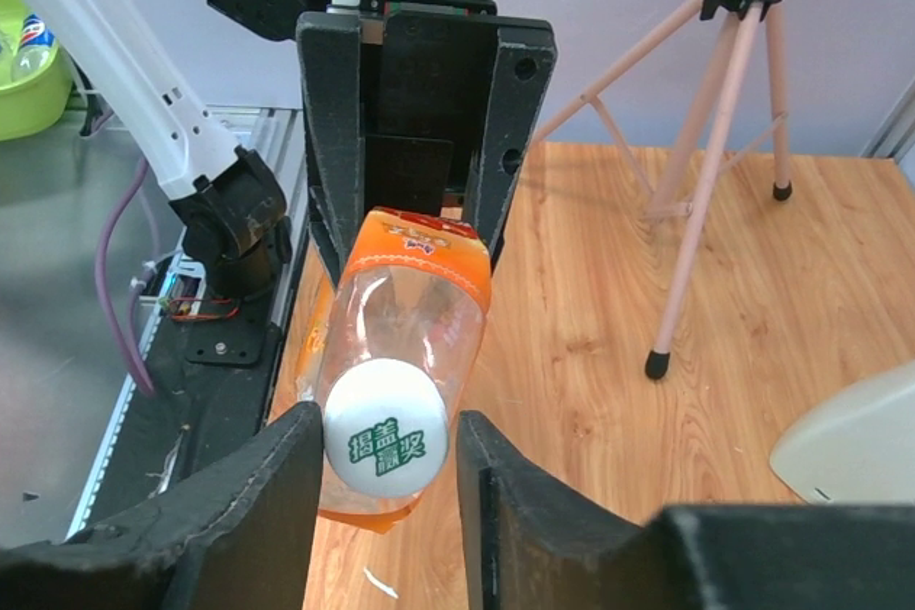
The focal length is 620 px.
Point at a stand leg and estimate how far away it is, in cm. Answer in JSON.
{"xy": [660, 355], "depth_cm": 56.0}
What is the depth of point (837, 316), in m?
0.622
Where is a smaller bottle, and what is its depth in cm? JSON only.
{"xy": [36, 54], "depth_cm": 79.4}
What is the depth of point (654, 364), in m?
0.565
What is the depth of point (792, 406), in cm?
55.8
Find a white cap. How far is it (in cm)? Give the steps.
Location: (386, 423)
Endpoints: (382, 358), (390, 497)
Apparent span = √((390 - 382)² + (497 - 358)²) = 139 px
Physical span ≈ 3.3 cm
Distance from the camera = focal length × physical span / apparent span = 620 × 3.3 / 139 = 14.7 cm
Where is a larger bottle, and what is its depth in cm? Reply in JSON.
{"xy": [399, 336], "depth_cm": 17.4}
